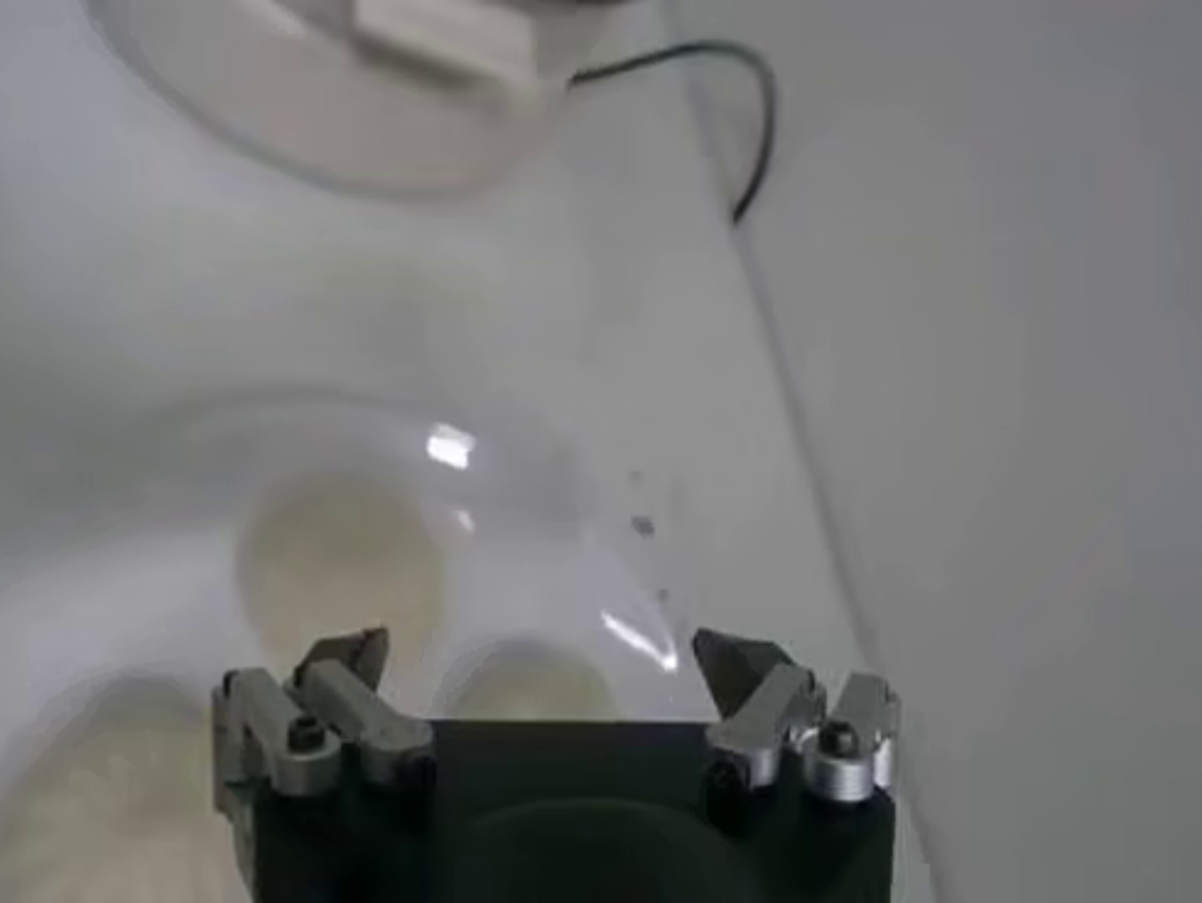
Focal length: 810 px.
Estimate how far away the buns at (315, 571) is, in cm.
33.4
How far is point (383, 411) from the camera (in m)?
0.354
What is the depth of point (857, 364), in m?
0.515
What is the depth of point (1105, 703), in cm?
36.4
